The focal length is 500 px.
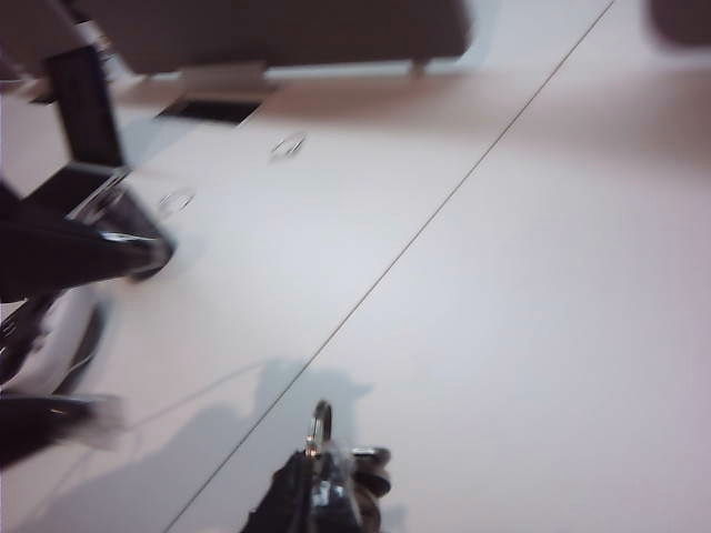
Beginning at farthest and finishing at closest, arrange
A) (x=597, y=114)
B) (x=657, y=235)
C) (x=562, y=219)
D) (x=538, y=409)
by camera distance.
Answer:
(x=597, y=114), (x=562, y=219), (x=657, y=235), (x=538, y=409)

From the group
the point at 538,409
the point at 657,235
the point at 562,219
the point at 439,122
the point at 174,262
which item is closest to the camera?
the point at 538,409

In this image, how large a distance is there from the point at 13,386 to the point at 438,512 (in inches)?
16.12

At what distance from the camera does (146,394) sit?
49.4 centimetres

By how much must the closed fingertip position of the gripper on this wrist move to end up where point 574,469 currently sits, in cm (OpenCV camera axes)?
(13.0, 7.9, 19.3)

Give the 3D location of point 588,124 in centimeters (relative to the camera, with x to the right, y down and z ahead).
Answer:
(21.2, -13.1, 47.6)

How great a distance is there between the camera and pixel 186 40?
976 millimetres

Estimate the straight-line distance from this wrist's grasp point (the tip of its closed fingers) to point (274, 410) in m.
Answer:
0.331

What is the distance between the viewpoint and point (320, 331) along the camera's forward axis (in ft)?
1.473

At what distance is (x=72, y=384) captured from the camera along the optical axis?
0.561 meters

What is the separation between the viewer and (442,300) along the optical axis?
41.2cm

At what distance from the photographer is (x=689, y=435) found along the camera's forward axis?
276 mm

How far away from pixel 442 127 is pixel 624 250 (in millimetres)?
278

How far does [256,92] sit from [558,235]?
716 millimetres

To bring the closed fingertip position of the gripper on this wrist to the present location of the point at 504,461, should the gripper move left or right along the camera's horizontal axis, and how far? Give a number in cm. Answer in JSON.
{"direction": "right", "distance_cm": 9.6}

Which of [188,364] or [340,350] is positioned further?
[188,364]

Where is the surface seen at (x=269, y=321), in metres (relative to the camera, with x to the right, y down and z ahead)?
(-0.089, 0.055, 0.487)

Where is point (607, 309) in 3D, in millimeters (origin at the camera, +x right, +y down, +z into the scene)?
(166, 30, 344)

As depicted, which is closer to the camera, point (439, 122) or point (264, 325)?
point (264, 325)

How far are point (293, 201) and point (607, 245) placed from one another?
0.366 metres

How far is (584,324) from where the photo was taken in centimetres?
34.4

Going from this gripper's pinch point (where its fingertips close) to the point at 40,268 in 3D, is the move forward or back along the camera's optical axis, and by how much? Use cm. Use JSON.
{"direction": "forward", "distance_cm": 11.5}

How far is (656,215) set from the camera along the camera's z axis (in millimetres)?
376

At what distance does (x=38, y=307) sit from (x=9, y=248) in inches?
13.81

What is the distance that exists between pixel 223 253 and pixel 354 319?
0.242 metres

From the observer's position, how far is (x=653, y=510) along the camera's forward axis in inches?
10.27

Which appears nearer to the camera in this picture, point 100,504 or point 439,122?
point 100,504
